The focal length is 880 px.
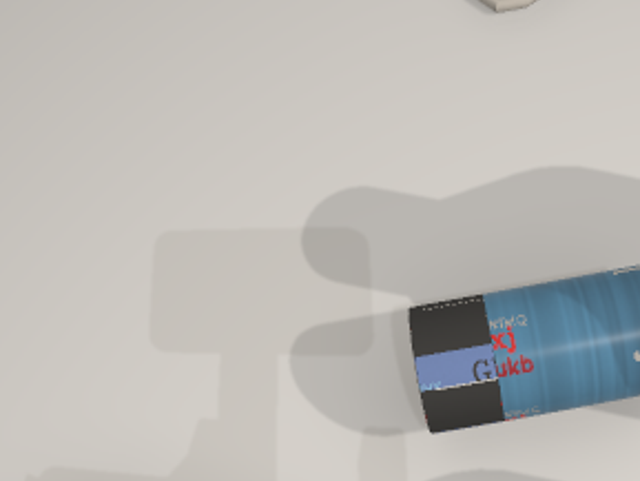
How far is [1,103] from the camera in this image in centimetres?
33.9

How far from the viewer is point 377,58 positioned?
0.993 ft

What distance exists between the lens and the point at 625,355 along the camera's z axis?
200mm

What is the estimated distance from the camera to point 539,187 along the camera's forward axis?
262mm

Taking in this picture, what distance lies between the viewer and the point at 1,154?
32.4cm

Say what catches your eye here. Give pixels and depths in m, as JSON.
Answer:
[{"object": "battery", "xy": [539, 349], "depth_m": 0.203}]

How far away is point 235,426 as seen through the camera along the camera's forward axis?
0.805 feet

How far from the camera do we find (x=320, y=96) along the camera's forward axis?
0.30 meters

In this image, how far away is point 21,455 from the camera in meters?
0.26

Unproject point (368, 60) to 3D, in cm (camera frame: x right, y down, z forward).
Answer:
(1.7, -6.2, 30.3)
